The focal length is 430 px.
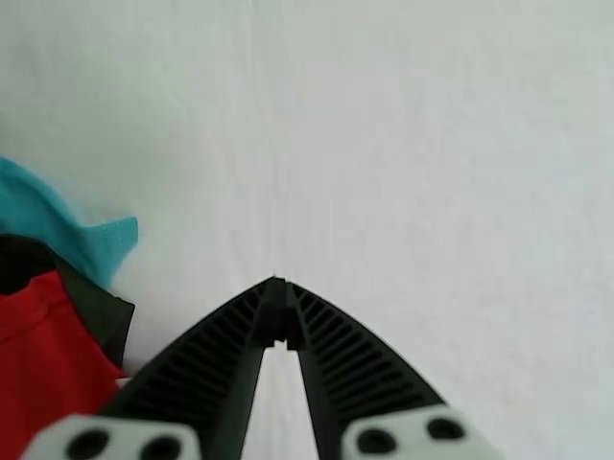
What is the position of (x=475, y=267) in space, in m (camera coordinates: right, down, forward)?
(0.083, 0.018, 0.213)

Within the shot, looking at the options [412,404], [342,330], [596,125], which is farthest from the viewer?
[596,125]

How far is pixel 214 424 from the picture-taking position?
0.08 meters

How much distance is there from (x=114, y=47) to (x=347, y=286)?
16.4 centimetres

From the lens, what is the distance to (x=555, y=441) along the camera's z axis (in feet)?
0.73

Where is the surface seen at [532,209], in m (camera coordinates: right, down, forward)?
(0.108, -0.010, 0.207)

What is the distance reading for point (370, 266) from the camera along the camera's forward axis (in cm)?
21.8

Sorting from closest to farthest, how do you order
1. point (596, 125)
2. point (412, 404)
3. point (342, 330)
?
point (412, 404)
point (342, 330)
point (596, 125)

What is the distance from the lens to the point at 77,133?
220mm

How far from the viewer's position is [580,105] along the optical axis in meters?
0.20

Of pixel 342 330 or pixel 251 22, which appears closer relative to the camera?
pixel 342 330

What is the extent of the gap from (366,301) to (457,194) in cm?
6.9

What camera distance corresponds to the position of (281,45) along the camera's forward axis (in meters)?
0.20

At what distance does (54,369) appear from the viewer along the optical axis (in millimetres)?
220

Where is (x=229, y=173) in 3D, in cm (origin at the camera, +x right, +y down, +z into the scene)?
(-3.8, -2.8, 21.6)

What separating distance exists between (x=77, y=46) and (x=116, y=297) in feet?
0.42

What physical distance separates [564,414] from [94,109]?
283 millimetres

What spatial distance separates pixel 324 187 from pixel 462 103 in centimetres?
7.5

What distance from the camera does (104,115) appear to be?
0.22 meters

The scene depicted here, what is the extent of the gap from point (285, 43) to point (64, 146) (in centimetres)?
12.3

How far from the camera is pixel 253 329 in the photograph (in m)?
0.11

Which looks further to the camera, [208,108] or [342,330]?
[208,108]

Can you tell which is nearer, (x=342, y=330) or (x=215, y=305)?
(x=342, y=330)
